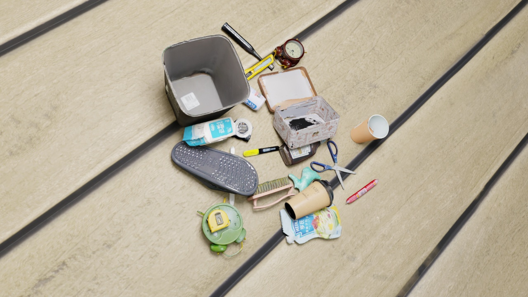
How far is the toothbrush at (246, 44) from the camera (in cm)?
123.1
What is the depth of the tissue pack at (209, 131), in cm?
107.8
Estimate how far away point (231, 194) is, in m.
1.13
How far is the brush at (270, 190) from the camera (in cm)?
114.2
